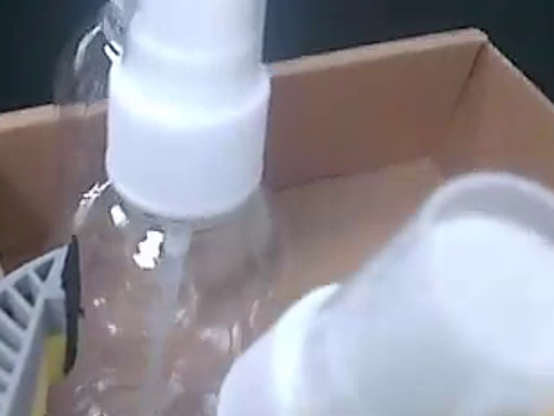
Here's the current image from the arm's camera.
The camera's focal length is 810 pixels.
Can you estimate how far the spot at [60, 289] is from the spot at [348, 219]?
(A) 33.5 cm (B) 16.4 cm
(B)
Can you estimate how far the spot at [427, 133] is from the spot at [438, 128], in cm?
0.4 cm
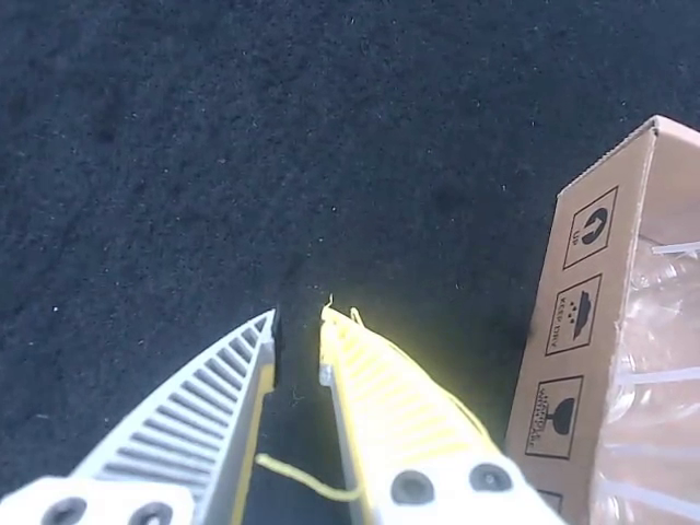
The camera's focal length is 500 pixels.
Can you estimate how far the spot at [567, 470] is from the spot at [103, 98]?
(A) 8.6 cm (B) 12.8 cm (C) 28.3 cm (D) 19.0 cm
(D)
Can you estimate how far the spot at [91, 360] is from the spot at [175, 151]?
(A) 16.4 cm (B) 7.7 cm
(B)
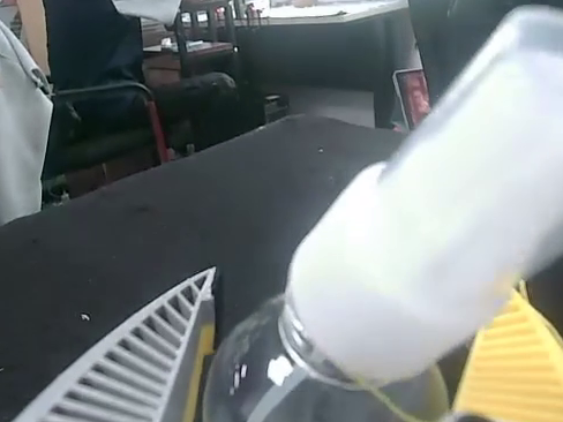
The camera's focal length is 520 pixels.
Can you estimate how far the spot at [398, 46] is from the spot at [102, 261]?
(A) 32.2 cm (B) 70.1 cm (C) 152.2 cm
(C)
Can you estimate how far the spot at [327, 72] is from the spot at [531, 413]?
(A) 82.8 cm (B) 176.3 cm
(B)
